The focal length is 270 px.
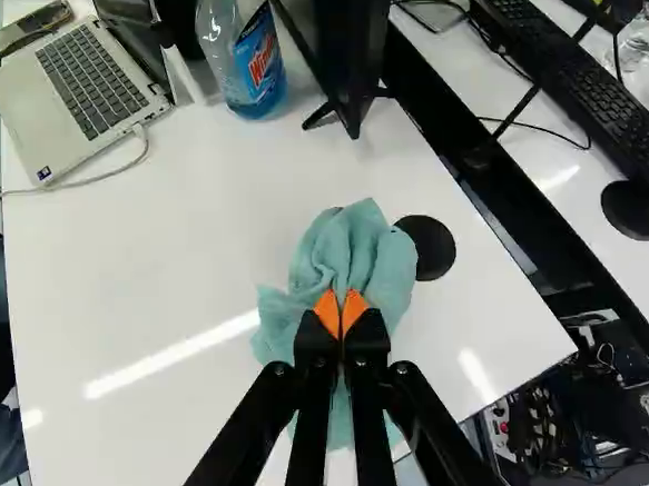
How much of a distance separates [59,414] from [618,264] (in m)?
0.68

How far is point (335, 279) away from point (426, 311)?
0.558 ft

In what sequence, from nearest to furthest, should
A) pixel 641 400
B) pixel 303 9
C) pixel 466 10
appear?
pixel 303 9 → pixel 466 10 → pixel 641 400

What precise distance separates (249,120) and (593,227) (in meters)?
0.51

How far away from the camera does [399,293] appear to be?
0.628ft

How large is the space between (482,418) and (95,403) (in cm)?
101.1

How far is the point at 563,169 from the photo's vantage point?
0.36 metres

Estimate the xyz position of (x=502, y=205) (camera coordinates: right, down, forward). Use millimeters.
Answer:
(250, -53, 361)

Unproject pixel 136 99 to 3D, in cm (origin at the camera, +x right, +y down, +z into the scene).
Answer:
(-29.3, -22.4, 43.7)

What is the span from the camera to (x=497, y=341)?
291mm

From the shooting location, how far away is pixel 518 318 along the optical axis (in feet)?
0.98

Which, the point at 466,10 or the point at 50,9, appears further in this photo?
the point at 50,9

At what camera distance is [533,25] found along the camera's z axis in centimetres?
43.0

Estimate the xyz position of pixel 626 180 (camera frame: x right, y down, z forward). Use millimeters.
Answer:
(424, -88, 345)

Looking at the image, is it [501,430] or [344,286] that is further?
[501,430]

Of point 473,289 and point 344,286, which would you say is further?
point 473,289

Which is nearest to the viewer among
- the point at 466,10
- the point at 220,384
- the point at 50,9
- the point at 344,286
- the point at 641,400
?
the point at 344,286

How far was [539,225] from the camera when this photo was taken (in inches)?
13.65

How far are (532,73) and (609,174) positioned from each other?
19.8cm

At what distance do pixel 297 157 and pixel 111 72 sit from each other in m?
0.35

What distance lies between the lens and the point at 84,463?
0.27 meters

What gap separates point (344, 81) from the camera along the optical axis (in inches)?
11.84

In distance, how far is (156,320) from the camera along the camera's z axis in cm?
32.3
